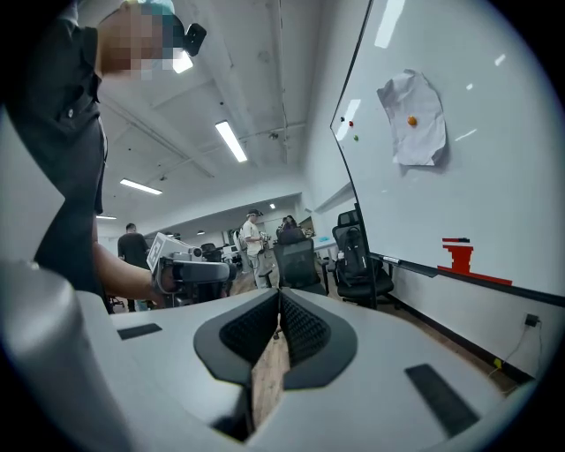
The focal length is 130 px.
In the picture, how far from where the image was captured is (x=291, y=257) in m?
1.548

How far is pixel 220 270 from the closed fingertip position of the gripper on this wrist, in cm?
10.2

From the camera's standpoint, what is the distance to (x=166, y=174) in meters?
2.807

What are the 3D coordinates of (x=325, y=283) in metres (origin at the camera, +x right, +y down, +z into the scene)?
(0.407, 0.587, 1.219)

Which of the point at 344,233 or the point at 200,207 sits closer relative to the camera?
the point at 344,233

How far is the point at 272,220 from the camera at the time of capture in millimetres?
4233

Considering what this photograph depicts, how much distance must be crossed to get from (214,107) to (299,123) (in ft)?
5.107

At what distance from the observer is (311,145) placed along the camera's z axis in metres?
2.403

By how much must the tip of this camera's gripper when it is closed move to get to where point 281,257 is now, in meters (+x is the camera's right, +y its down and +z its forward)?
(-0.024, 0.344, 1.461)

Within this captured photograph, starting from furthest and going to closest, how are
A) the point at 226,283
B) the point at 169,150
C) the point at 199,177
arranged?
1. the point at 199,177
2. the point at 169,150
3. the point at 226,283

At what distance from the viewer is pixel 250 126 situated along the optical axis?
2175 millimetres

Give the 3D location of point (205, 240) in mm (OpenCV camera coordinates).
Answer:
(-2568, 543, 4009)

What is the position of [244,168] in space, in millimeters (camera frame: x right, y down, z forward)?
(-1126, -1588, 3567)

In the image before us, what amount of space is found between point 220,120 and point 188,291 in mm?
2832

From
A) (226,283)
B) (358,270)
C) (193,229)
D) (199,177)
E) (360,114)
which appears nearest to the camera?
(226,283)

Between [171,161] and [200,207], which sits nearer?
[171,161]

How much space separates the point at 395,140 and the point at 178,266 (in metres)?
0.701

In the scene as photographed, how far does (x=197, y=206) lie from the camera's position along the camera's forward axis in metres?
3.499

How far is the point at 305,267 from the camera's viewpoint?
1495 millimetres

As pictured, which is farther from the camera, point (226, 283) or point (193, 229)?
point (193, 229)

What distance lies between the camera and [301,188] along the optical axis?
3.548 m

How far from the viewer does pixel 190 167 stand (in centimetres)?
290.7

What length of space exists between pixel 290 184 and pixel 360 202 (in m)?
2.987

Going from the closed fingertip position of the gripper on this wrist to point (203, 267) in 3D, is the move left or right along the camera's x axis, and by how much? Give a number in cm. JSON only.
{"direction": "left", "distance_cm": 10.5}

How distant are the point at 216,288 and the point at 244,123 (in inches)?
108.85

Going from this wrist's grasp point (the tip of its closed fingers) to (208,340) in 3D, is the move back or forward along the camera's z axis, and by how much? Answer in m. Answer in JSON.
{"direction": "back", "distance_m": 0.067}

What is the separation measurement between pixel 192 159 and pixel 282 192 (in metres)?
2.369
